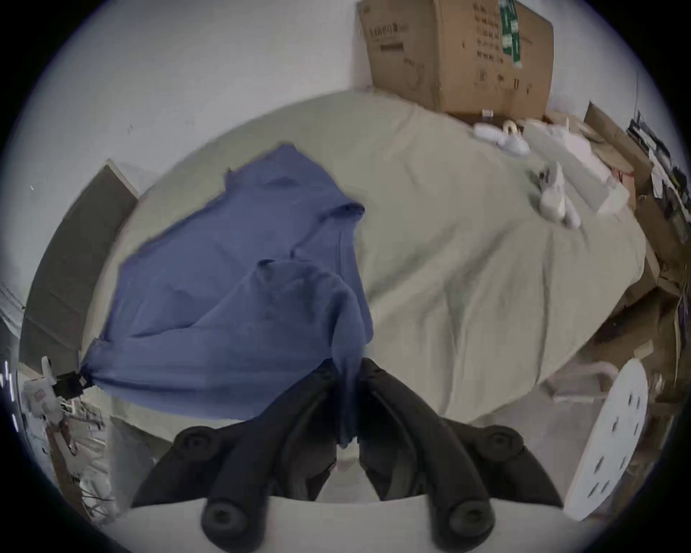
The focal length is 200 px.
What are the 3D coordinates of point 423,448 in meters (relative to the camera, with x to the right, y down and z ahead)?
(0.023, 0.050, 0.043)

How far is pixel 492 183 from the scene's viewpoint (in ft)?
0.80

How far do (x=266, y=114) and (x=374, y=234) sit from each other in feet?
3.17

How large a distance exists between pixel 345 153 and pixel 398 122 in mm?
194

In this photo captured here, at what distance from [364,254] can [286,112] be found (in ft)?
2.72

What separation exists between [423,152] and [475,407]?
377 millimetres

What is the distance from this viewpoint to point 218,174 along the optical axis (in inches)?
17.60

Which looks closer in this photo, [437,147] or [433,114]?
[437,147]

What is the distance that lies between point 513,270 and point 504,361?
10.0 centimetres

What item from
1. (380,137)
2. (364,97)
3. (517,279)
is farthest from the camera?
(364,97)

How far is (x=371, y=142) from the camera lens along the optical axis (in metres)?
0.35

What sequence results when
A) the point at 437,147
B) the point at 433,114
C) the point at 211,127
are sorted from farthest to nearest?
the point at 211,127 → the point at 433,114 → the point at 437,147

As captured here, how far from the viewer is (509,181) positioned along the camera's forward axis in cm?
23.9

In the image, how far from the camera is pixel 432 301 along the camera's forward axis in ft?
0.59

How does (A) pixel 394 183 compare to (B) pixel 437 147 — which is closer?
(A) pixel 394 183

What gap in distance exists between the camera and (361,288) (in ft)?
0.66

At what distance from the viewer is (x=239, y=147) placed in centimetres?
52.9

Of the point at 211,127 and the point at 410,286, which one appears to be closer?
the point at 410,286

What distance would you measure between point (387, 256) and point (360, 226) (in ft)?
0.18

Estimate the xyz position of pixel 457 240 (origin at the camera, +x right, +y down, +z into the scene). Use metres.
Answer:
(0.127, -0.042, 0.208)

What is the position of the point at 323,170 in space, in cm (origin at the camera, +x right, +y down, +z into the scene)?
(-3.8, -18.3, 32.1)

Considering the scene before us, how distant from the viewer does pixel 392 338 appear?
6.80 inches

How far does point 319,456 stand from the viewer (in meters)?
0.06
